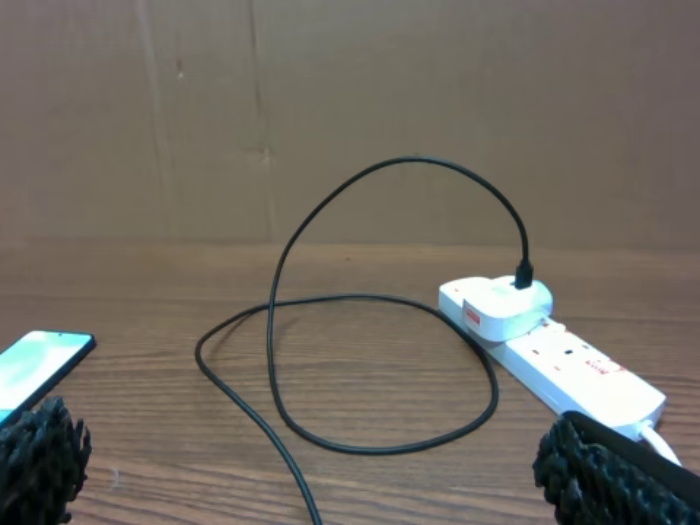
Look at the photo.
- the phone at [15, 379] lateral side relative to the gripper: left
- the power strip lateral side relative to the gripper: right
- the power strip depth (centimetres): 33.8
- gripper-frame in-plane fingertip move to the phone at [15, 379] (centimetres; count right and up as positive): [-26.3, -18.5]
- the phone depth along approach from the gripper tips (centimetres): 24.5
